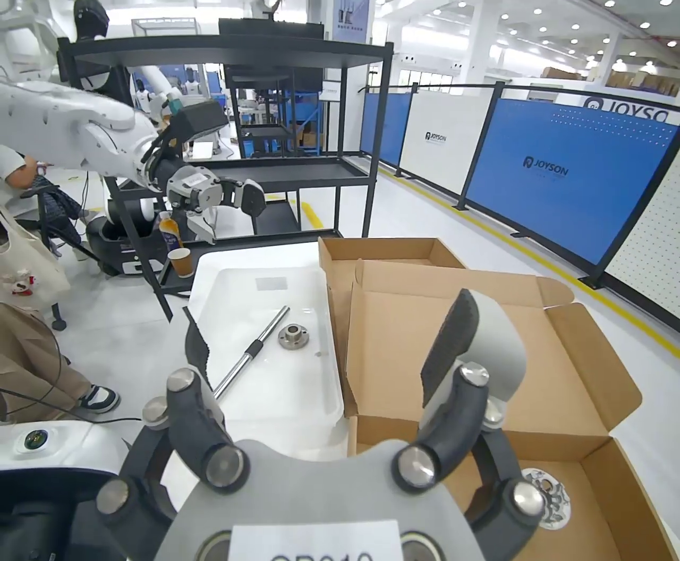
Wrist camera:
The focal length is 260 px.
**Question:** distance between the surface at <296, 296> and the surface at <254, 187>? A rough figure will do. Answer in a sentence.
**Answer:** The distance separating the surface at <296, 296> and the surface at <254, 187> is roughly 22 centimetres.

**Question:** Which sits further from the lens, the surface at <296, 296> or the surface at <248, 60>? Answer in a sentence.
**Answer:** Seen from the camera, of the surface at <248, 60> and the surface at <296, 296> the further one is the surface at <248, 60>.

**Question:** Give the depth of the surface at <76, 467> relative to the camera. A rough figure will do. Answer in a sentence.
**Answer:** The z-distance from the camera to the surface at <76, 467> is 46 centimetres.

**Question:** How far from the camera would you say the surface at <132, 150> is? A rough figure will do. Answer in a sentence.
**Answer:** The distance between the camera and the surface at <132, 150> comes out to 36 centimetres.

